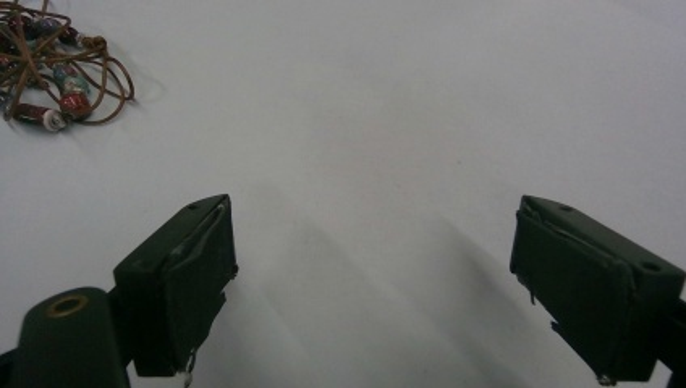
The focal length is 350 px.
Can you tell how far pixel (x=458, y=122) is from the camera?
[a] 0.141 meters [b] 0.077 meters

[a]

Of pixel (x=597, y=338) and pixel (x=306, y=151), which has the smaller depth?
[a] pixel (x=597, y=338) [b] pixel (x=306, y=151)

[a]

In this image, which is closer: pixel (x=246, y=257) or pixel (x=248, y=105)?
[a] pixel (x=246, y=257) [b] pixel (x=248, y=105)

[a]

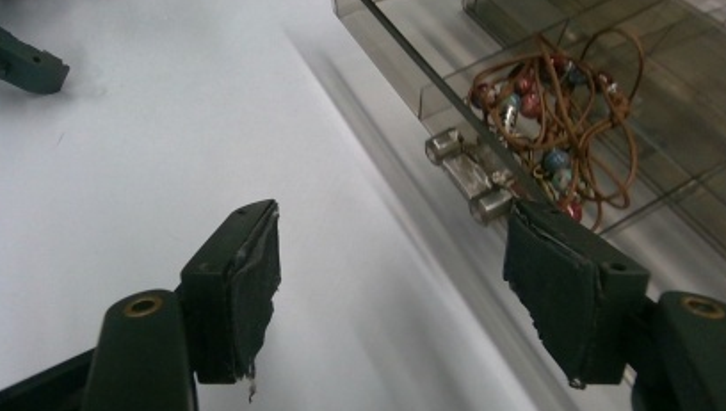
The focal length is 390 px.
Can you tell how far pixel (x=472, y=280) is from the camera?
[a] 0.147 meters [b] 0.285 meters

[a]

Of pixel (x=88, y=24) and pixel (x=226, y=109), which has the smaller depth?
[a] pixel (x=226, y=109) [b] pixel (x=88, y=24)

[a]

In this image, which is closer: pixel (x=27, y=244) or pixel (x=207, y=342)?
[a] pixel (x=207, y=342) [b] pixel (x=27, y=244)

[a]

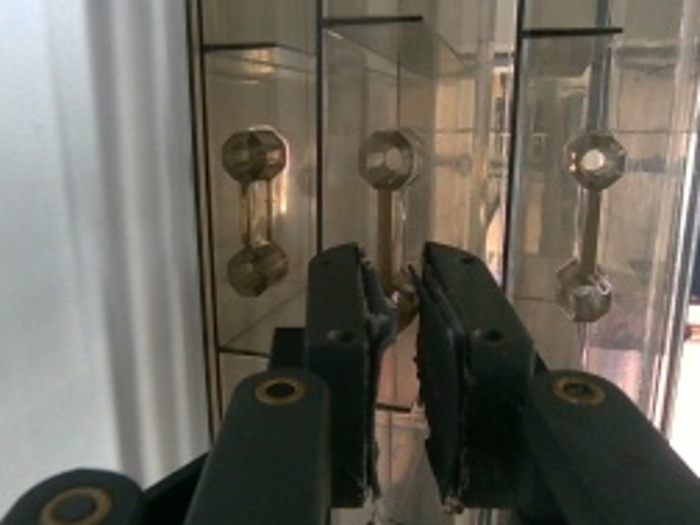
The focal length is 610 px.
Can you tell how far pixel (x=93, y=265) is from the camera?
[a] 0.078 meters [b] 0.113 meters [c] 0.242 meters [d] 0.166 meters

[b]

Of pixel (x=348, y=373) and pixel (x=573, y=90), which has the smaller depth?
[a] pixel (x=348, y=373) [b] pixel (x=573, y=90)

[a]

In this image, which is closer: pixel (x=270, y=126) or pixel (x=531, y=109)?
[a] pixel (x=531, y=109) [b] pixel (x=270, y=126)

[a]

